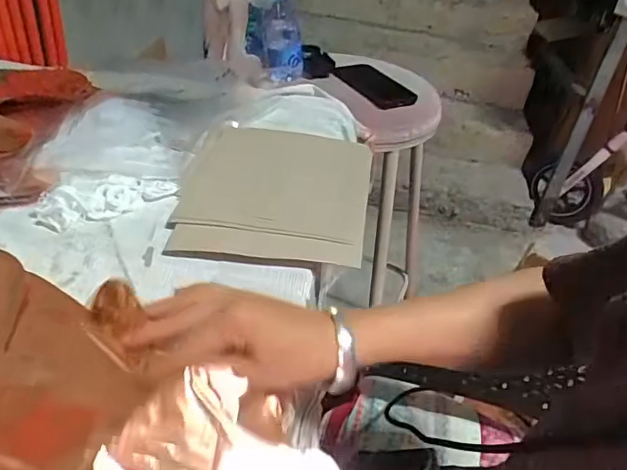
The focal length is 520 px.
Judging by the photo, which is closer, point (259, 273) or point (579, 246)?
point (259, 273)

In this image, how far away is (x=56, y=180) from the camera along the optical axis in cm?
61.9

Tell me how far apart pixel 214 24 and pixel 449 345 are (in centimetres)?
76.9

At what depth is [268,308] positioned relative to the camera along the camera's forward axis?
1.161 feet

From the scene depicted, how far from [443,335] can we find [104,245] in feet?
1.12

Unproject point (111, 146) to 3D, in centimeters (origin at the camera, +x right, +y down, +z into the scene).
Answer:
(-24.0, -10.4, 61.3)

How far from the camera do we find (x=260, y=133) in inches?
27.14

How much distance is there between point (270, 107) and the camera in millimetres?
753

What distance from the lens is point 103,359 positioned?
37.2 centimetres

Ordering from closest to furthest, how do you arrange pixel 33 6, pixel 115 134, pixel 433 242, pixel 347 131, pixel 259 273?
pixel 259 273 < pixel 115 134 < pixel 347 131 < pixel 33 6 < pixel 433 242

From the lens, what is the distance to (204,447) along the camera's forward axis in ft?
1.07

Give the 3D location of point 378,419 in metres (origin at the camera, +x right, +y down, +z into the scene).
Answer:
(0.083, 0.233, 0.660)

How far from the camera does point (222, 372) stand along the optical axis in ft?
1.12

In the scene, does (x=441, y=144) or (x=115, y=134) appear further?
(x=441, y=144)

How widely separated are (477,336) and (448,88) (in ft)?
5.70

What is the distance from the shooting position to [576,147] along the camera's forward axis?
1709 mm

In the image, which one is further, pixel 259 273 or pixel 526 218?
pixel 526 218

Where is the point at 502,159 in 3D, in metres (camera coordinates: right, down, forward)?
(0.672, -0.270, 1.851)

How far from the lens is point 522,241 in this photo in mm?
1810

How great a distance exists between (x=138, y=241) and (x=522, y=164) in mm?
1625

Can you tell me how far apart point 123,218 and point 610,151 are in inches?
63.52

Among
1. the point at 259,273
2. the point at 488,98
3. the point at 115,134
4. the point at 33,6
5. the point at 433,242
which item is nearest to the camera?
the point at 259,273

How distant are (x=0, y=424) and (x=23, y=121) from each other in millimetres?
415
